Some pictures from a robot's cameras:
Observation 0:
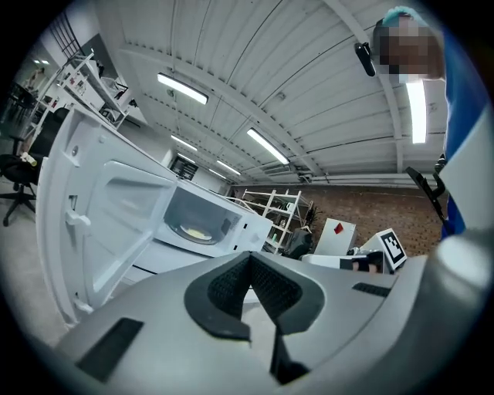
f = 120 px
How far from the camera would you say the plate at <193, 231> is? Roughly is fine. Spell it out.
Forty-seven centimetres.
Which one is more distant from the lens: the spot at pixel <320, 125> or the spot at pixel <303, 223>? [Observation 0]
The spot at pixel <303, 223>.
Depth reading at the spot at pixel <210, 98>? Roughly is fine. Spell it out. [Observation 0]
Two hundred six centimetres.
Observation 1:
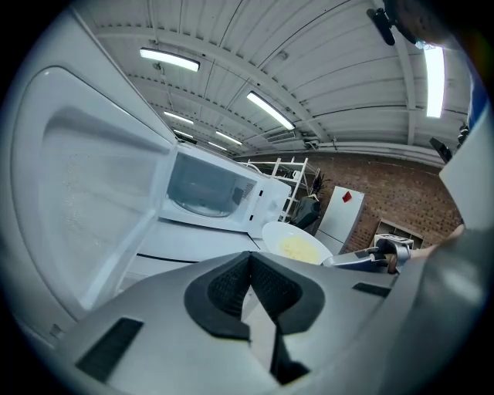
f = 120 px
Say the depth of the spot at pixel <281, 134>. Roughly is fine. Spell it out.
Three hundred five centimetres.
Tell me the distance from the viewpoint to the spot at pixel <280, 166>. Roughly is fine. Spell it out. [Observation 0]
Three hundred forty-two centimetres.
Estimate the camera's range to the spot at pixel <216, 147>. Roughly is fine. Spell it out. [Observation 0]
Four hundred one centimetres.
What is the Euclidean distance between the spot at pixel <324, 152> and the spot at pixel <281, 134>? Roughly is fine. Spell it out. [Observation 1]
One hundred twenty-seven centimetres.
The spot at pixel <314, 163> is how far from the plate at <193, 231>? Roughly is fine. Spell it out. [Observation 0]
Three hundred twelve centimetres.
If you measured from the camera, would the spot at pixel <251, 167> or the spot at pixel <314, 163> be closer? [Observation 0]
The spot at pixel <314, 163>.
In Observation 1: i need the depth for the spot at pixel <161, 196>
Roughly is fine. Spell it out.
Twenty-nine centimetres.
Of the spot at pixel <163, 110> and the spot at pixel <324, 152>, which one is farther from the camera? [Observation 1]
The spot at pixel <163, 110>.
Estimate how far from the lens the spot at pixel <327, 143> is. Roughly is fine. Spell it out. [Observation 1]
Two hundred thirty-two centimetres.
